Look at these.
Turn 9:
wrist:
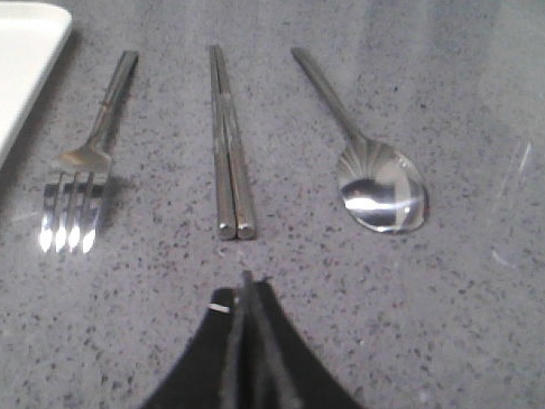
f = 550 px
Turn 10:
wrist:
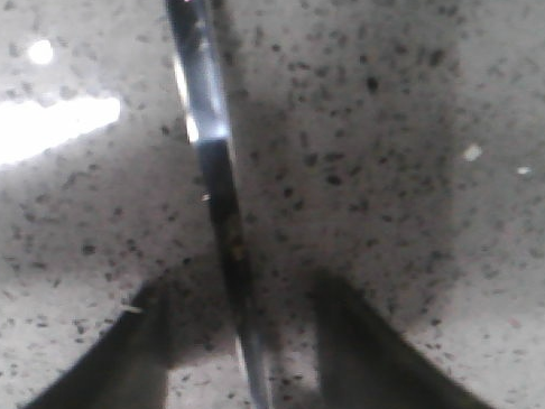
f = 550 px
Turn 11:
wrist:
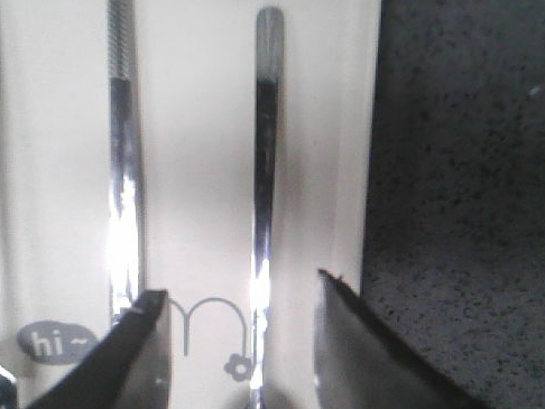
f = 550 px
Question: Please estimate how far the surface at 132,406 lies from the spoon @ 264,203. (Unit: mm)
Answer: Around 122 mm.

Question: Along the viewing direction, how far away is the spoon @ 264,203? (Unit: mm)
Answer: Around 201 mm.

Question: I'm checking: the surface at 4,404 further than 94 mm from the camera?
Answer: Yes.

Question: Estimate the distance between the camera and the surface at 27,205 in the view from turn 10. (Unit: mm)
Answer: Around 110 mm.

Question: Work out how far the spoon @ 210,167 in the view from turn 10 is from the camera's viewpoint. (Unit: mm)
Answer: Around 112 mm.

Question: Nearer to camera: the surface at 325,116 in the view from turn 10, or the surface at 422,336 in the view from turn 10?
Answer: The surface at 325,116 in the view from turn 10.

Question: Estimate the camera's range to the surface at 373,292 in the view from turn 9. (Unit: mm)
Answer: Around 194 mm.

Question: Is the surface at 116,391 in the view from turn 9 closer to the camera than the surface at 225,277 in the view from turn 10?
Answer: No.

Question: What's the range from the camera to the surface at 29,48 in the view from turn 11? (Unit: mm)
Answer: Around 190 mm.

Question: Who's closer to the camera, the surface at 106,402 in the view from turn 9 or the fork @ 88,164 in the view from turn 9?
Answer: The surface at 106,402 in the view from turn 9.

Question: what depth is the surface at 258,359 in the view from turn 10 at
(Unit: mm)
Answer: Around 133 mm.

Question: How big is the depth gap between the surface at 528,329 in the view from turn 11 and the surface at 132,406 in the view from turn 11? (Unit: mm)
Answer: Around 127 mm.

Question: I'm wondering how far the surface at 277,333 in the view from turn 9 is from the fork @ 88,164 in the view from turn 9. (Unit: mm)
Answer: Around 151 mm.

